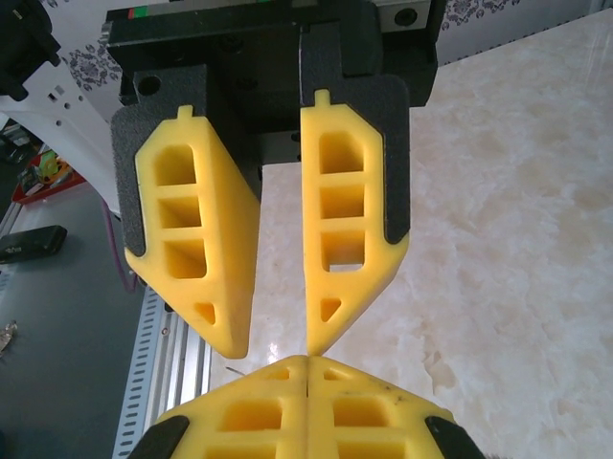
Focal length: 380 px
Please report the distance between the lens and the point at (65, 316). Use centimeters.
63.1 cm.
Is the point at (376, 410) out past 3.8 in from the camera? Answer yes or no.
No.
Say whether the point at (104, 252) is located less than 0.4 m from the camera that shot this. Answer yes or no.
No.
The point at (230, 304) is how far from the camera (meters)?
0.100 m.
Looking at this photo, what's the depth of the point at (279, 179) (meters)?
0.644 m.
